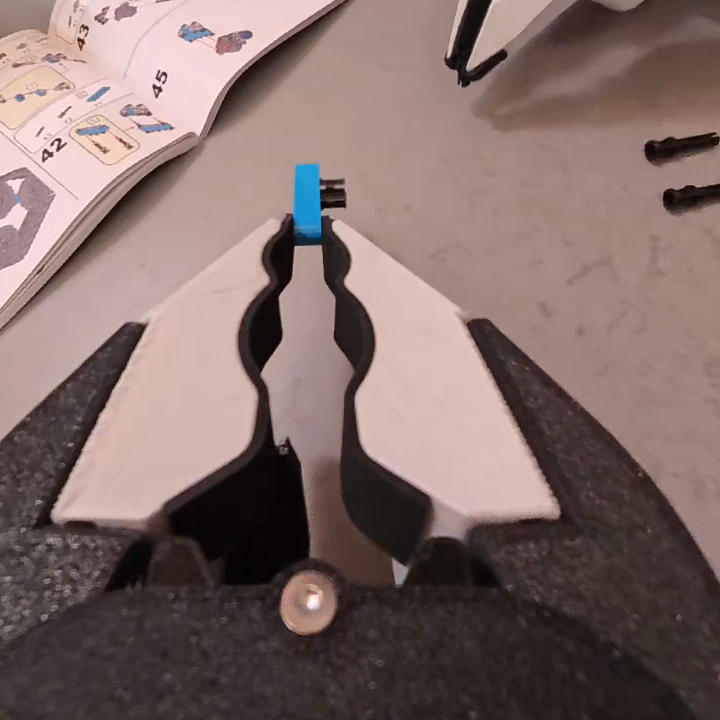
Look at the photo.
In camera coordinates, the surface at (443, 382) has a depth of 8.6cm.
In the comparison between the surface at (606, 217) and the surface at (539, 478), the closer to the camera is the surface at (539, 478).
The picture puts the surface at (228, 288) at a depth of 10.0cm.
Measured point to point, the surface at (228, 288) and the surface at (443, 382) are 4.6cm apart.
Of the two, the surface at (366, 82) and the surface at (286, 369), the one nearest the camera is the surface at (286, 369).
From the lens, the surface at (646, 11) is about 20.7cm away.
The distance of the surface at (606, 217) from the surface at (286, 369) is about 12.4cm.
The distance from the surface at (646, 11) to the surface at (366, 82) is 12.2cm.
